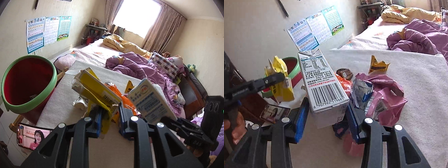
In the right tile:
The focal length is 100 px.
Looking at the white milk carton @ (321, 83), how wide is it? (Unit: meters) Looks like 0.038 meters.
The white milk carton @ (321, 83) or the crumpled pink bag @ (382, 95): which one is nearer the camera? That's the white milk carton.
